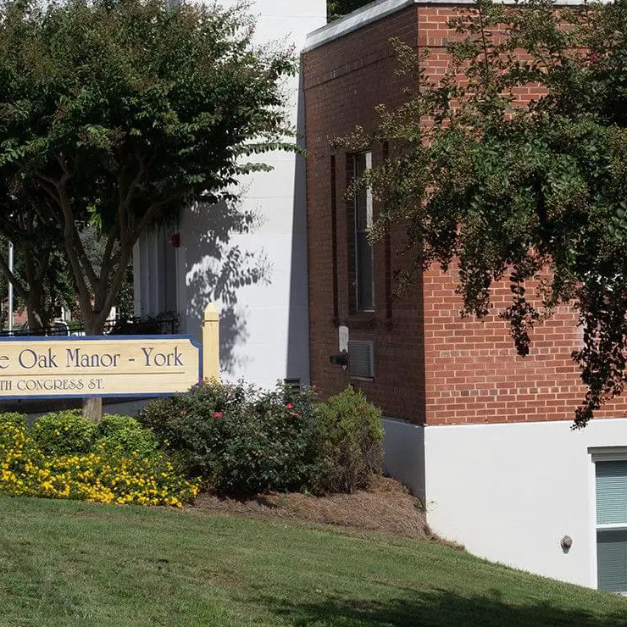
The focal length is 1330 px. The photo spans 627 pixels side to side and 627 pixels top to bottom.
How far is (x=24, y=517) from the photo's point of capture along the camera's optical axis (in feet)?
37.5

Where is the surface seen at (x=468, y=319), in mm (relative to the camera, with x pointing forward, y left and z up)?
(14752, -1719, -70)

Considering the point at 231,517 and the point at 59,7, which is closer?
the point at 231,517

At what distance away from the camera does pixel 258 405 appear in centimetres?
1469

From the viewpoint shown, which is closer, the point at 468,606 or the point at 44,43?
the point at 468,606

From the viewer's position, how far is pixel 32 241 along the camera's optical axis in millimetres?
20516

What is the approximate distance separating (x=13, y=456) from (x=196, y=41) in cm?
578

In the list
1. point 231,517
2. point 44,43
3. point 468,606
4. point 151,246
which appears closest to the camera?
point 468,606

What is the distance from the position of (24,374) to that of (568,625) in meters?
7.09

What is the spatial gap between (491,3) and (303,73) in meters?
10.1

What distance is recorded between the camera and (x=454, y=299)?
1474cm

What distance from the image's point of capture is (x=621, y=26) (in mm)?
7795

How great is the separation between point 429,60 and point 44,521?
21.7ft

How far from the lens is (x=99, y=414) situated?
15.0m

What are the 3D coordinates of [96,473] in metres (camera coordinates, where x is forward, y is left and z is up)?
(13.72, 2.24, -1.64)

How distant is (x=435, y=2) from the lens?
47.5 feet

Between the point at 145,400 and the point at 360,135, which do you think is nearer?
the point at 360,135

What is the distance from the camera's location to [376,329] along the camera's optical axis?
16.0 m

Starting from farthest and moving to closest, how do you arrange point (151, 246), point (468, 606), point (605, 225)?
point (151, 246)
point (468, 606)
point (605, 225)

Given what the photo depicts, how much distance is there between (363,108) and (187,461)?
490 cm

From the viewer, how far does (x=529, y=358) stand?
14.9 meters

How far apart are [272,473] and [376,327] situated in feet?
8.90

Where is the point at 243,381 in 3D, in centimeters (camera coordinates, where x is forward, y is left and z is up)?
(1788, 94, -91)
